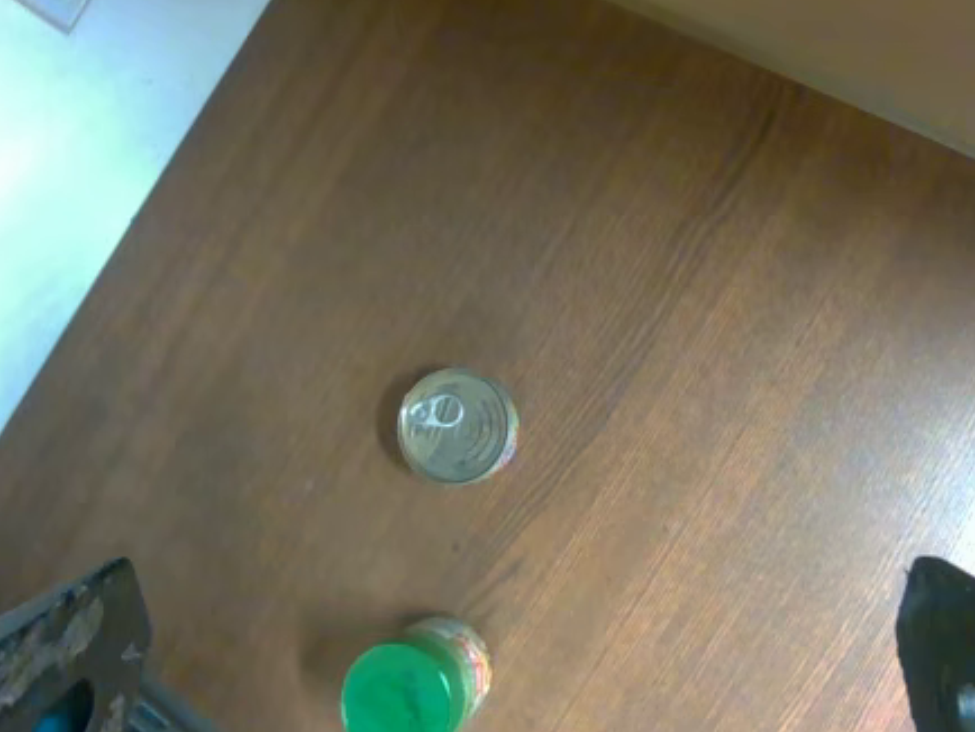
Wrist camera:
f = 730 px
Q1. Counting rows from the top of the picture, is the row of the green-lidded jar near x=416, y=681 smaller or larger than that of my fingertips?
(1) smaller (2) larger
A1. 2

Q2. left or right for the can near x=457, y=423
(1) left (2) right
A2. 1

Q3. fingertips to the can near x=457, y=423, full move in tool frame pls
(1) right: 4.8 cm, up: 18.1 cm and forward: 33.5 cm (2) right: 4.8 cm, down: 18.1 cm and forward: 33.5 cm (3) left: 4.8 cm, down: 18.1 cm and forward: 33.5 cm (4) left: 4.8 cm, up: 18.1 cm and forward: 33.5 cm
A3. 3

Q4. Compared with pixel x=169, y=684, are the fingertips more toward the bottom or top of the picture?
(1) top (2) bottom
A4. 1

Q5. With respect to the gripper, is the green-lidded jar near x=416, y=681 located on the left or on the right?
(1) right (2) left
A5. 2

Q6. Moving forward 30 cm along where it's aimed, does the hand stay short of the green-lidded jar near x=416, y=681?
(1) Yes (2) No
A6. 2

